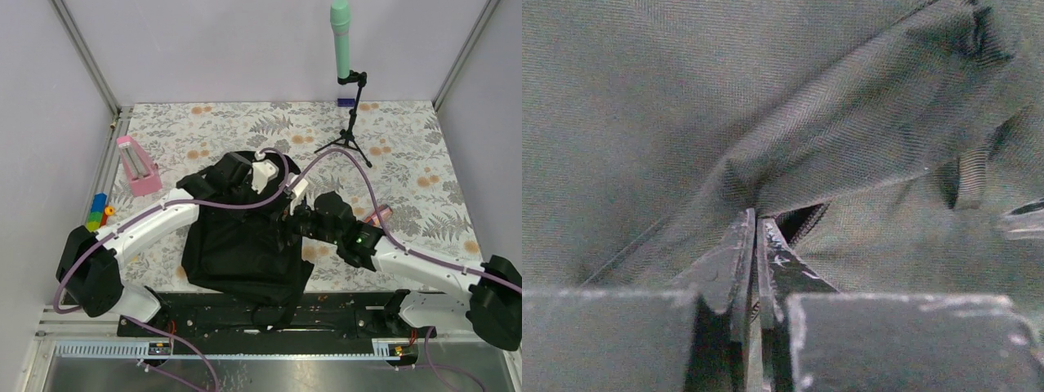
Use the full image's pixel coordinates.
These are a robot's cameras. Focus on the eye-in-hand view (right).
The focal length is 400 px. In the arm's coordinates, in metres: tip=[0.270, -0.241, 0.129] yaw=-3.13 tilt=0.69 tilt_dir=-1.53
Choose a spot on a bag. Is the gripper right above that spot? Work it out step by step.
Bag: at (599, 86)
Where the gripper would land: (757, 207)
Offset right in the image: about -0.063 m
Offset up in the image: about 0.051 m
Image right, in the arm's axes = (cos(yaw), sin(yaw)) = (cos(-3.13), sin(-3.13)) = (-1.000, -0.012)
Image up, in the arm's axes = (-sin(yaw), cos(yaw)) = (0.012, -1.000)
Move = offset right * image right + offset up * image up = -0.063 * (-1.000, -0.012) + 0.051 * (0.012, -1.000) = (0.064, -0.050) m
Target = tip + move = (0.270, -0.241) + (0.064, -0.050) = (0.334, -0.291) m
Length of the move = sqrt(0.064^2 + (-0.050)^2) = 0.081 m
Lined up (within 0.02 m)? 0.081 >= 0.02, so no
